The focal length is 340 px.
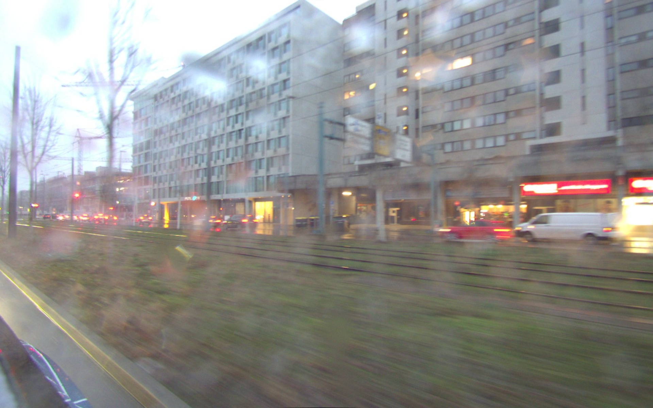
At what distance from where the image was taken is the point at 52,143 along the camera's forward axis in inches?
579

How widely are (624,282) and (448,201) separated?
1355 inches

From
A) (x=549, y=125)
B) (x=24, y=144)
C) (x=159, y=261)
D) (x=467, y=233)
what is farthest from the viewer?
(x=549, y=125)

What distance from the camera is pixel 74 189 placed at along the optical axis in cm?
4921

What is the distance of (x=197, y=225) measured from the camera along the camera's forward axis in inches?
1715

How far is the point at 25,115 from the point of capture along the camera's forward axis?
1387 centimetres

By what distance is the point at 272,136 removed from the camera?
53.2m

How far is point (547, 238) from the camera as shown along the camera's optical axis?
74.3 feet

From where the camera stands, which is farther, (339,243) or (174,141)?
(174,141)

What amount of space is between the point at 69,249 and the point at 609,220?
2833 cm

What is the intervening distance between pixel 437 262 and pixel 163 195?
80343 mm

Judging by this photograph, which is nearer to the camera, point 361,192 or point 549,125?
point 549,125

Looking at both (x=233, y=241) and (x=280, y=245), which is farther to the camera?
(x=233, y=241)

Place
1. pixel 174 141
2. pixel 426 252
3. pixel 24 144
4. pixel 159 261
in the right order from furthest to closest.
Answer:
pixel 174 141 → pixel 24 144 → pixel 426 252 → pixel 159 261

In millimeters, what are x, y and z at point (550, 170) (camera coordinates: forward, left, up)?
(27693, -18724, 2533)

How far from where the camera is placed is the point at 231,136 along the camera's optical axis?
61.5 meters

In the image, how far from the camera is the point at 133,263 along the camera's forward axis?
959 cm

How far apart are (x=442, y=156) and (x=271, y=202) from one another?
2744 centimetres

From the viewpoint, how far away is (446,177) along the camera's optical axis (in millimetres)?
33444

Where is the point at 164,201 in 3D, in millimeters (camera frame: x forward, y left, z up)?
(77778, 36105, 334)

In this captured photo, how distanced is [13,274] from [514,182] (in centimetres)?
3377

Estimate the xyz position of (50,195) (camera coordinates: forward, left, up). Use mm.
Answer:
(62808, 50163, 1360)

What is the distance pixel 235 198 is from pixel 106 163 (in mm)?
52472
